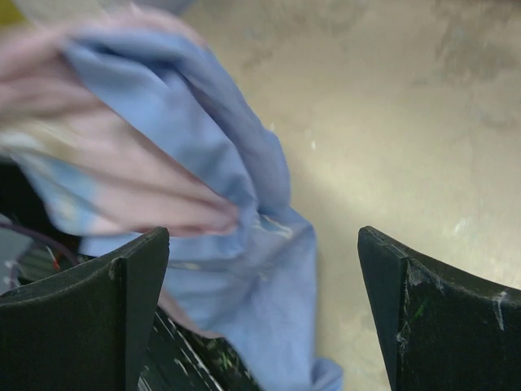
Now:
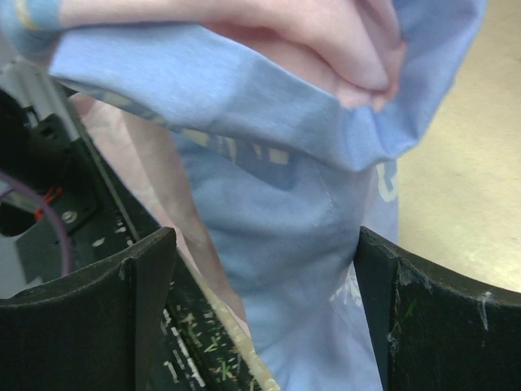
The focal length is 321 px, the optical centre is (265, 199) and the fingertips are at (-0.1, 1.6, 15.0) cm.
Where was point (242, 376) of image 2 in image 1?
[240, 362]
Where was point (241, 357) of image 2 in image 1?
[236, 353]
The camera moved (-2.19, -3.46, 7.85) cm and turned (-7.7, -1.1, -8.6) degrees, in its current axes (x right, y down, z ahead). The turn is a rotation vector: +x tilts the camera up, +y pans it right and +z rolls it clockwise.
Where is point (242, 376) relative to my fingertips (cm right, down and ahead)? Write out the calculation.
Match in image 1: (240, 362)
Lens distortion: small
Without the rotation = (240, 362) rotated by (7.7, 1.1, 8.6) degrees = (228, 306)
Shift in y = 306 − 376 = -70 px
Pixels from centre = 306 − 199 = 107 px
Depth = (focal length × move down − pixels from centre × move ahead) ÷ shift = (321 × (-3.46) − 107 × 7.85) ÷ (-70) = (-1110.66 − 839.95) ÷ (-70) = -1950.61 ÷ (-70) = 27.9 cm
Right of the camera = (x − centre x) × depth ÷ focal length = (242 − 265) × 27.9 ÷ 321 = -2.0 cm
Down from the camera = (y − centre y) × depth ÷ focal length = (376 − 199) × 27.9 ÷ 321 = 15.4 cm
Offset = (right, down, depth) − fingertips = (-2.0, 15.4, 27.9) − (-0.1, 1.6, 15.0) = (-1.9, 13.8, 12.9) cm
Between the fingers? no
